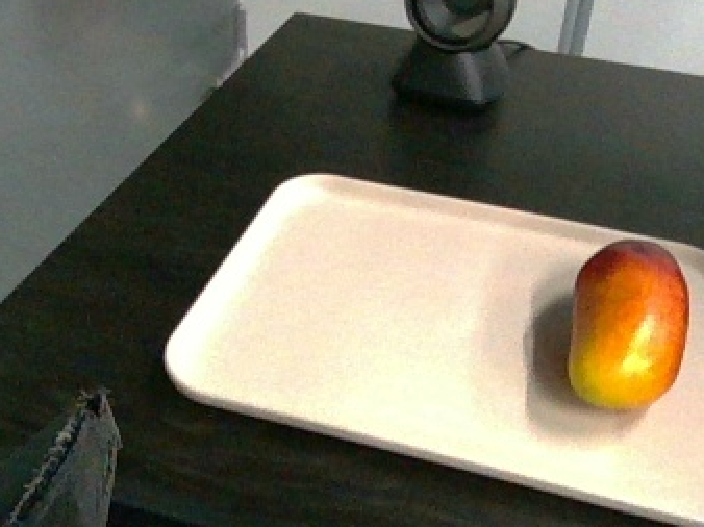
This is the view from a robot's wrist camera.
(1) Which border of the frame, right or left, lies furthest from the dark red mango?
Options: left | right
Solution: left
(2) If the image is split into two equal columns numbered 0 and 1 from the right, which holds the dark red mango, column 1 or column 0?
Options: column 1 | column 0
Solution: column 0
